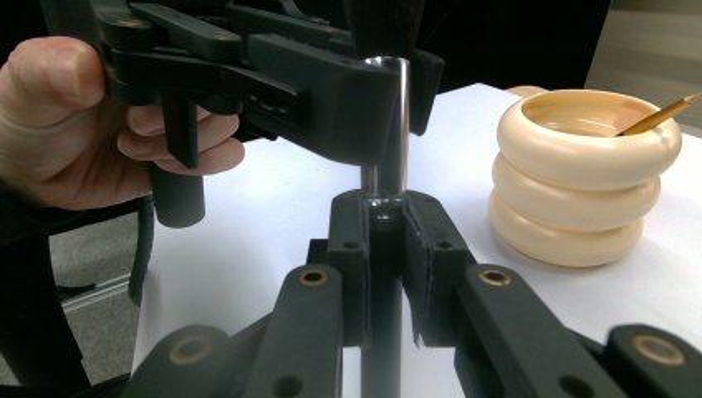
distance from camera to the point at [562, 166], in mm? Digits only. 209
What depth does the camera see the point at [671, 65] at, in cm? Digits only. 114.2
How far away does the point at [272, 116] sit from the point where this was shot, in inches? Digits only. 3.7
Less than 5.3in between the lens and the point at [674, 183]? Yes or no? no
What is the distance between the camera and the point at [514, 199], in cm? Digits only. 24.7
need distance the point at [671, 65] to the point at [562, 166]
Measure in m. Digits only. 1.359
